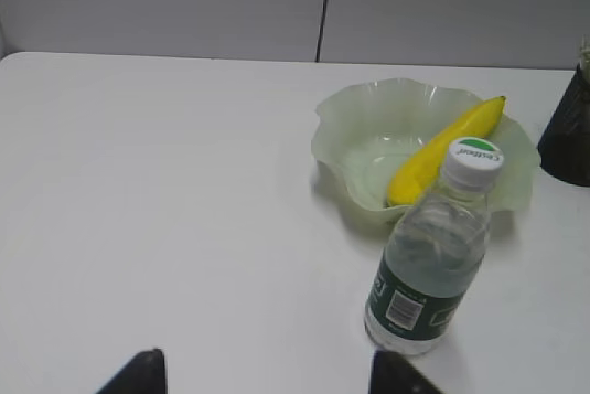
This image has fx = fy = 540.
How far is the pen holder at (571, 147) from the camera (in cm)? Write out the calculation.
Physical size ≈ 10.5 cm
Edges: (572, 77), (572, 183)
Apparent size = 183 - 77 = 106 px
Depth = focal length · physical size / apparent size = 540 · 10.5 / 106 = 53.5 cm
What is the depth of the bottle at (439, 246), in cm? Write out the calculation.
Physical size ≈ 5.5 cm
Edges: (396, 226), (479, 265)
Apparent size = √((479 - 396)² + (265 - 226)²) = 92 px
Depth = focal length · physical size / apparent size = 540 · 5.5 / 92 = 32.3 cm
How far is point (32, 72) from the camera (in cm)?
65.9
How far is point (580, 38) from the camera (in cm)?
69.3
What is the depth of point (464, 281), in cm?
34.7
